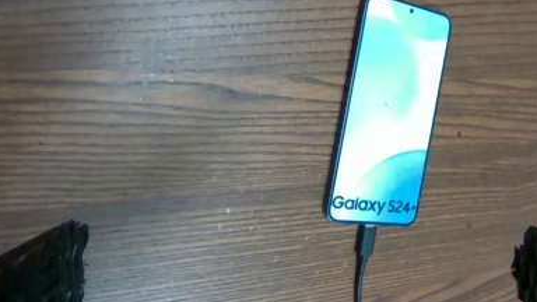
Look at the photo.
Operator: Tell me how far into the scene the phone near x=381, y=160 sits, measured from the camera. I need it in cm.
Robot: I'd estimate 32cm.
